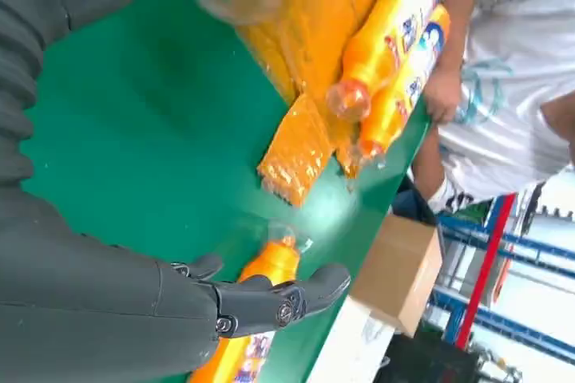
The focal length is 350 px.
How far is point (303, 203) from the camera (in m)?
0.521
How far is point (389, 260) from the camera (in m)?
0.729
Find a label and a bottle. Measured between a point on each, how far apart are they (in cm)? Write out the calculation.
Label: pixel (255, 354), depth ≈ 40.7 cm
Bottle: pixel (378, 47), depth ≈ 43.9 cm
Difference in the image plane ≈ 40.8 cm
Depth difference = 43.9 − 40.7 = 3.2 cm
Distance = √(difference in the image plane² + depth difference²) = √(40.8² + 3.2²) = 40.9 cm
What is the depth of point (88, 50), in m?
0.249
